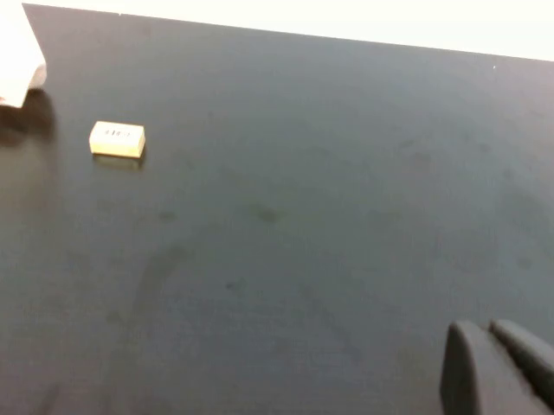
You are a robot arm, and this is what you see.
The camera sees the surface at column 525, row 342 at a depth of 103 millimetres.
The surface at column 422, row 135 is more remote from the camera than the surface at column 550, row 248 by 87 millimetres.
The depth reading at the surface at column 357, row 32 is 580 millimetres.
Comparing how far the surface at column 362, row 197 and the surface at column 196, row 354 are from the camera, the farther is the surface at column 362, row 197.
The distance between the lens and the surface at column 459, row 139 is 453 millimetres.
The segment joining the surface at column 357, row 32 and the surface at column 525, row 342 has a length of 531 millimetres.
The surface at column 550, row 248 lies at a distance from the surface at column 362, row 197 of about 132 millimetres.
